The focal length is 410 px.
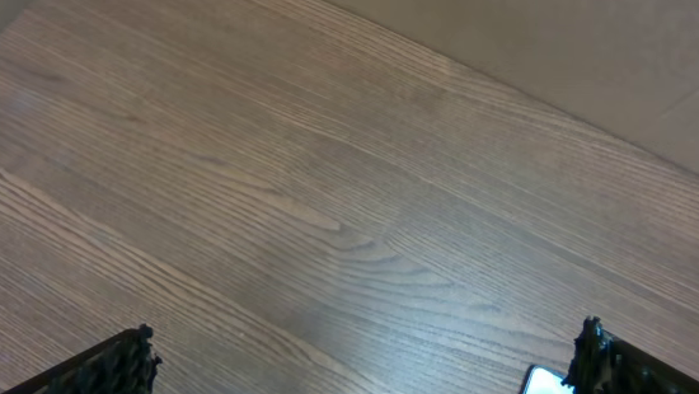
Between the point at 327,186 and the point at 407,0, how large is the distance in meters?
0.235

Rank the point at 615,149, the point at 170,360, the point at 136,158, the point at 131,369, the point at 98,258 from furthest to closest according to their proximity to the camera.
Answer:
the point at 615,149
the point at 136,158
the point at 98,258
the point at 170,360
the point at 131,369

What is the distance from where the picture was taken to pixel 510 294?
43.0 centimetres

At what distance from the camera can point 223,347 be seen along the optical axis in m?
0.397

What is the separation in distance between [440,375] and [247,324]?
7.74 inches

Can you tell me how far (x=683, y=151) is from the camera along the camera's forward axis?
0.470 m

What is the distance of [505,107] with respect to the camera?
1.650 feet

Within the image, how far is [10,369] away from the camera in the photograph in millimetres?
381

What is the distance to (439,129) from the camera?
19.23 inches

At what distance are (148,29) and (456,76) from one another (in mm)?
385

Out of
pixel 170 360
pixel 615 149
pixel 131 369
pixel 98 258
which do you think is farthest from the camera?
pixel 615 149

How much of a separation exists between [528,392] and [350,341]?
0.179m

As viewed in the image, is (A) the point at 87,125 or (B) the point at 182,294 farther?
(A) the point at 87,125

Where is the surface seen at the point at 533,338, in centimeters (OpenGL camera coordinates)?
(18.8, -14.5, -41.6)

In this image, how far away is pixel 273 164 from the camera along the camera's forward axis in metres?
0.462

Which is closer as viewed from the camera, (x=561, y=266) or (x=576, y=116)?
(x=561, y=266)

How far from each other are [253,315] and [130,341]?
0.333m

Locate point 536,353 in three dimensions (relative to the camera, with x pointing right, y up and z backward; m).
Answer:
(0.190, -0.159, -0.411)

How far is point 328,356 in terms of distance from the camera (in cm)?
40.0

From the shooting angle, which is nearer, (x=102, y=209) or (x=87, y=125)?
(x=102, y=209)

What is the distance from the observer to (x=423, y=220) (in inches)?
17.75

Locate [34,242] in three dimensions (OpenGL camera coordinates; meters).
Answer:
(-0.323, -0.046, -0.420)

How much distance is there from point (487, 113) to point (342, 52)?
192 millimetres
